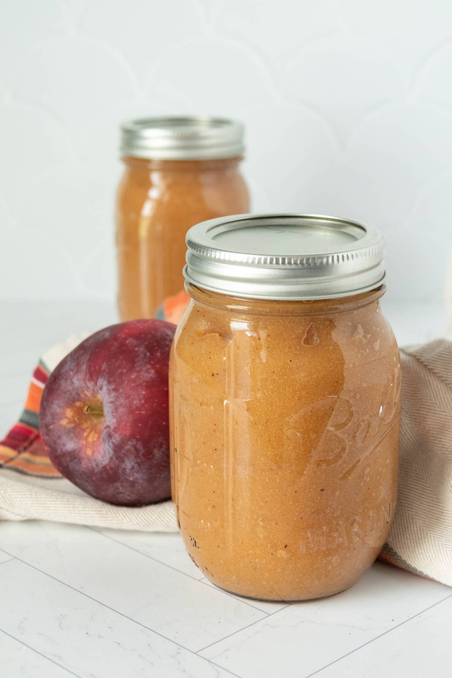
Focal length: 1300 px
Q: Depth-wise, the silver metal jar lid near (284,256) or the red apple: which comes first?
A: Of the silver metal jar lid near (284,256) and the red apple, the camera is closer to the silver metal jar lid.
Q: Is the glass mason jar near (284,405) further back in the scene than pixel (180,162)?
A: Nope.
Q: What's the camera's distance to pixel (348,538)?
A: From where the picture was taken, pixel (348,538) is about 0.473 m away.
Q: How far off is pixel (442,472) from whoever took this picture?
A: The estimated depth of pixel (442,472) from the camera is 0.513 m.
Q: How far is pixel (435,567) from me, looking through this camera?
A: The distance between the lens and pixel (435,567) is 0.493 m.
